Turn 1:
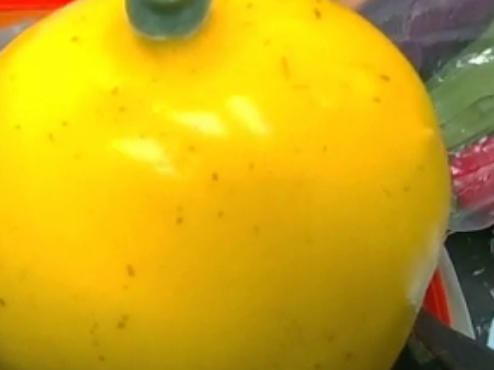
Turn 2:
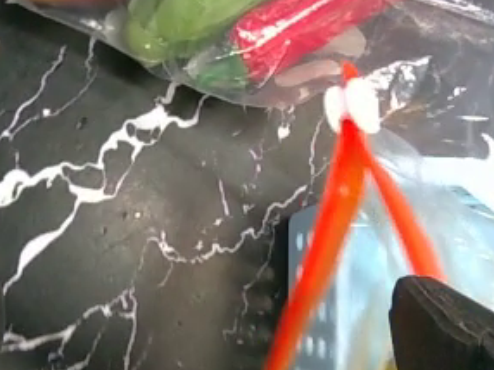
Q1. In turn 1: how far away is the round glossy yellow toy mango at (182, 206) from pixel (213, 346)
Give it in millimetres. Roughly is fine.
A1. 16

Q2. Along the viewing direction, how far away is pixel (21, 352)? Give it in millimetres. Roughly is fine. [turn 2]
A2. 288

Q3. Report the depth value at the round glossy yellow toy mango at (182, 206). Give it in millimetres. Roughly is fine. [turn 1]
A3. 75

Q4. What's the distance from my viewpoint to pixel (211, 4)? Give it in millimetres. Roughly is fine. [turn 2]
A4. 285

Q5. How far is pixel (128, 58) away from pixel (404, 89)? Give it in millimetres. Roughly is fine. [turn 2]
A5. 126

